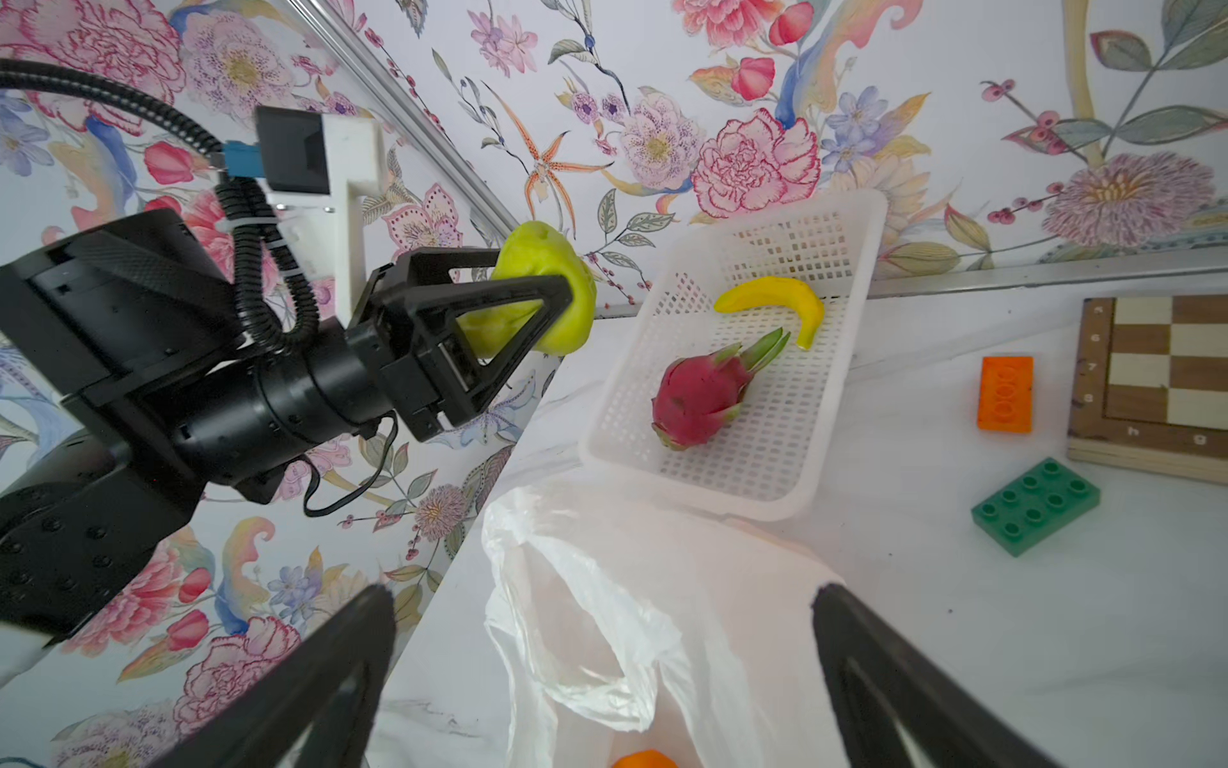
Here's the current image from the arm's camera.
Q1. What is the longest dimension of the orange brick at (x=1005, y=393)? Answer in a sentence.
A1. It comes to about 0.067 m.

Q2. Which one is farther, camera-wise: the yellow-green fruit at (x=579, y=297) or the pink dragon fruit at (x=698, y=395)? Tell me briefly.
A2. The pink dragon fruit, I'd say.

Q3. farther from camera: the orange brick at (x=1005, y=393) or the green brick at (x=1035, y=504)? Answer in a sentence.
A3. The orange brick is farther.

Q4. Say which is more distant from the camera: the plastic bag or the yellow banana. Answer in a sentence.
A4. It would be the yellow banana.

